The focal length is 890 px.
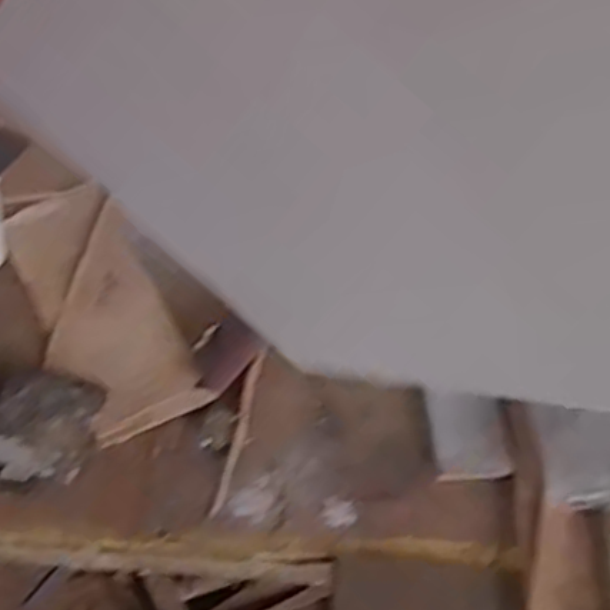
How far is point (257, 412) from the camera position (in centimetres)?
84.4

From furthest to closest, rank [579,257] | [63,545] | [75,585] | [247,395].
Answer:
[75,585]
[247,395]
[63,545]
[579,257]

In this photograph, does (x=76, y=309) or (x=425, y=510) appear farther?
(x=76, y=309)

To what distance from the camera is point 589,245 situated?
1.608 feet

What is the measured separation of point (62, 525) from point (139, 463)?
0.09m

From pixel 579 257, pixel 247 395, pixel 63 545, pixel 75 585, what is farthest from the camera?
pixel 75 585

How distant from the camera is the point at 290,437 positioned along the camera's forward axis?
83.7 centimetres

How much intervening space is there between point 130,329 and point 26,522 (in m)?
0.22

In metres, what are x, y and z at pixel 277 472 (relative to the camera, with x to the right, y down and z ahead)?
(-0.025, 0.155, 0.818)

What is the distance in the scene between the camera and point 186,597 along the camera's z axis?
143.5cm

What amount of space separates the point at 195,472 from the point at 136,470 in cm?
5.4

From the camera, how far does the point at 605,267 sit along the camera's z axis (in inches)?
19.57

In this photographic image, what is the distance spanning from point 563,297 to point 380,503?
1.169 feet

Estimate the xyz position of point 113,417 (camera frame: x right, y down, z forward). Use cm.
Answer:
(-18.2, 10.7, 82.9)

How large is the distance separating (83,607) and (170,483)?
745 millimetres

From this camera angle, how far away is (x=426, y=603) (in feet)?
2.51

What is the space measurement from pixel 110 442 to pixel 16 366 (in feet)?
0.41

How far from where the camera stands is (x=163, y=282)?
0.92 m

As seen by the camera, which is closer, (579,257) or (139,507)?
(579,257)

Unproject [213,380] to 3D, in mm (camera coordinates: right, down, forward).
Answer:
(-88, 73, 853)

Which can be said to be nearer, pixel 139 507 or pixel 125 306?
pixel 139 507

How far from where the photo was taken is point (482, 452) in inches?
32.93

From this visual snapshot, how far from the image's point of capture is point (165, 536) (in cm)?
77.1
